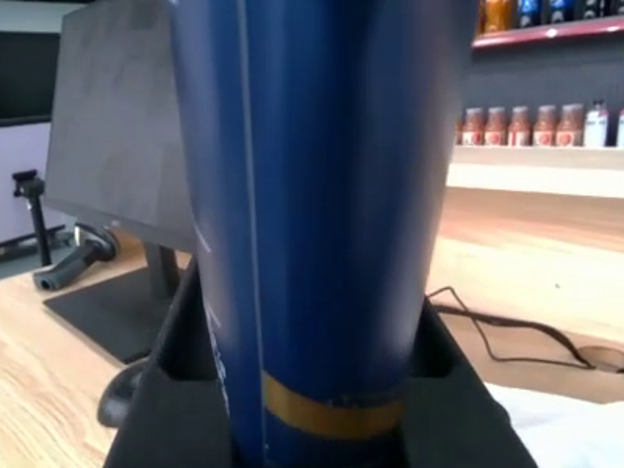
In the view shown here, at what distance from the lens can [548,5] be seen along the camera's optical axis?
178.2 cm

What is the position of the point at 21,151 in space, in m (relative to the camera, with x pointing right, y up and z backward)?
(-0.617, 0.176, -1.024)

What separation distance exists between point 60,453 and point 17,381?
128mm

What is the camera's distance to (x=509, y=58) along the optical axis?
2039 mm

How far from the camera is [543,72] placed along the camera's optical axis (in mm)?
1986

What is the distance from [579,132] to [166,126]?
1636mm

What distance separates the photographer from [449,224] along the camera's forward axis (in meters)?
0.568

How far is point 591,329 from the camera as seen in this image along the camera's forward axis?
0.517 meters

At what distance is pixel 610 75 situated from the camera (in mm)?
1866

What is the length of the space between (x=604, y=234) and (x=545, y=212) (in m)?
0.051

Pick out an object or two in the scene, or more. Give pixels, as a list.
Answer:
- blue tube [302,199]
- scanner [75,259]

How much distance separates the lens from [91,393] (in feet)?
1.345

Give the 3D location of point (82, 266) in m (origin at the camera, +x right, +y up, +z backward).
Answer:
(-0.340, -0.050, -0.721)

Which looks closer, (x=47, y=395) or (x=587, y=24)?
(x=47, y=395)

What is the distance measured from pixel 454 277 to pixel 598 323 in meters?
0.137

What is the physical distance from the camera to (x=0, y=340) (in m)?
0.507
